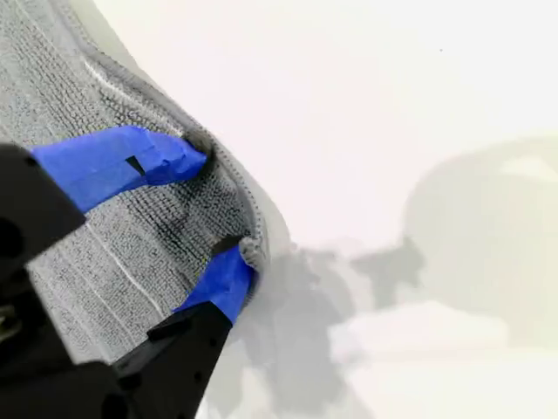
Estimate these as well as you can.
Relative to the camera, the point at (241, 277) sits at a depth of 12.9 cm.
Relative to the camera, the point at (190, 265) sits at a depth of 15.9 cm.
Relative to the camera, the point at (523, 24) sits at a depth of 9.9 cm.
